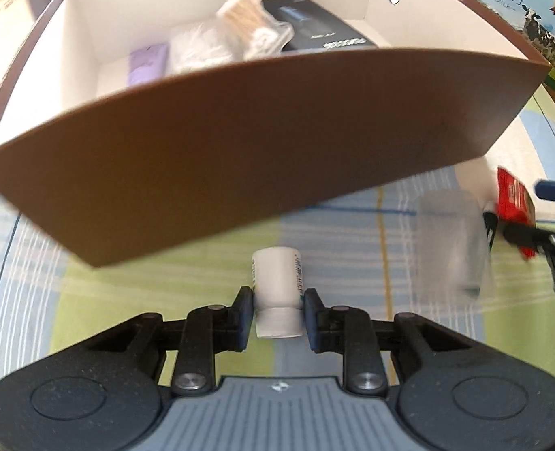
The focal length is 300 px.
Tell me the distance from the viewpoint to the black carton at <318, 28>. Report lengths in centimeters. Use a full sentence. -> In this image, the depth of the black carton at <318, 28> is roughly 23 cm.
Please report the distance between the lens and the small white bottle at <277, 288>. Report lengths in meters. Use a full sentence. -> From the lens, the small white bottle at <277, 288> is about 0.15 m away.
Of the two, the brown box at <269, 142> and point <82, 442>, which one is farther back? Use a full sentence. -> Between point <82, 442> and the brown box at <269, 142>, the one that lies farther from the camera is the brown box at <269, 142>.
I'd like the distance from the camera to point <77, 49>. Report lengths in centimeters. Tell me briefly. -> In camera coordinates, point <77, 49> has a depth of 19 cm.
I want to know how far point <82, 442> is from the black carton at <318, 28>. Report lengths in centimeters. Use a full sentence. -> A straight line from point <82, 442> to the black carton at <318, 28> would be 30 cm long.
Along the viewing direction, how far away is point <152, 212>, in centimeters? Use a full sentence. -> From where the picture was taken, point <152, 212> is about 14 cm away.
